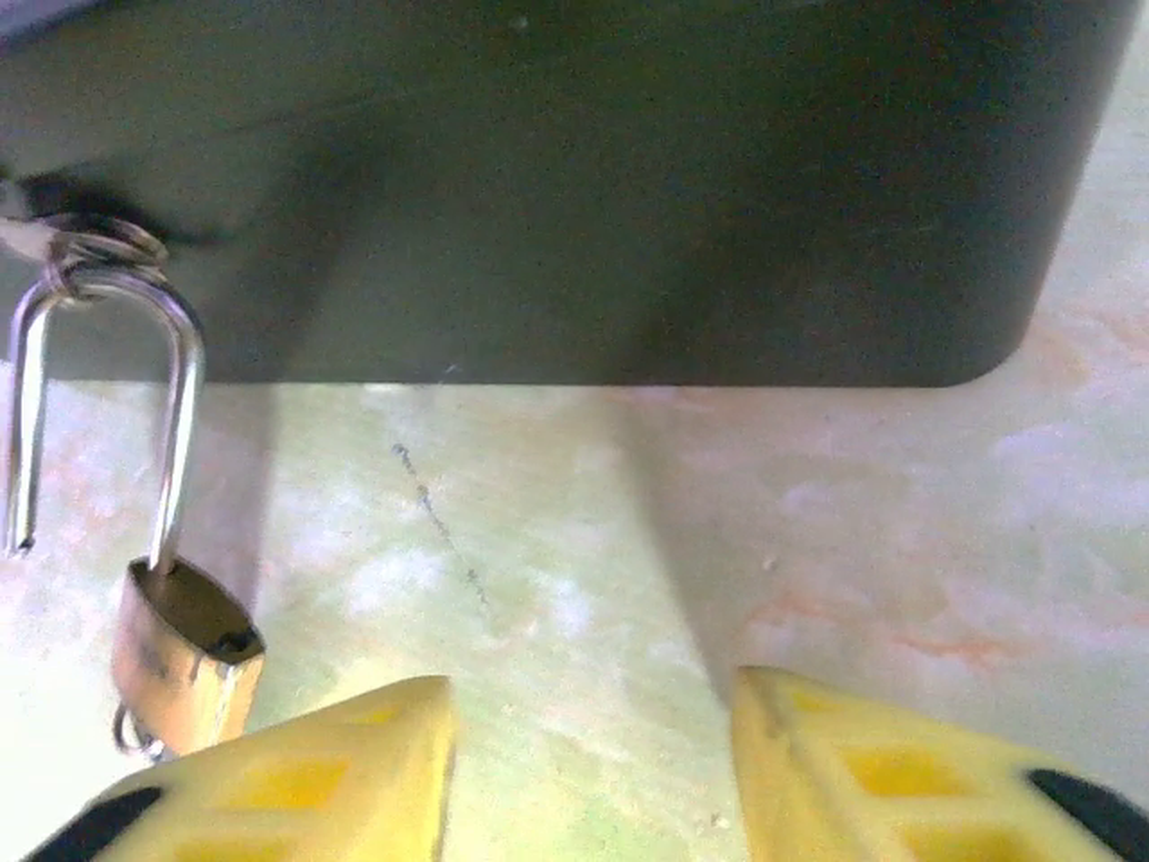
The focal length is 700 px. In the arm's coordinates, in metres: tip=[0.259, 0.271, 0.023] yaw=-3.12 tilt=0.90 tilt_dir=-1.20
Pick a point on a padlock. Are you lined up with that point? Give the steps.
Padlock: at (189, 645)
Going straight down, the gripper lands at: (628, 707)
Offset right in the image ≈ -0.068 m
Offset up in the image ≈ 0.011 m
Image right, in the arm's axes = (cos(yaw), sin(yaw)) = (cos(-3.12), sin(-3.12)) = (-1.000, -0.022)
Image up, in the arm's axes = (-sin(yaw), cos(yaw)) = (0.022, -1.000)
Move = offset right × image right + offset up × image up = -0.068 × (-1.000, -0.022) + 0.011 × (0.022, -1.000) = (0.068, -0.010) m
New position = tip + move = (0.259, 0.271) + (0.068, -0.010) = (0.327, 0.261) m
Distance to move = √(0.068² + (-0.010)²) = 0.069 m
Lined up (within 0.02 m)? 0.069 ≥ 0.02, so no
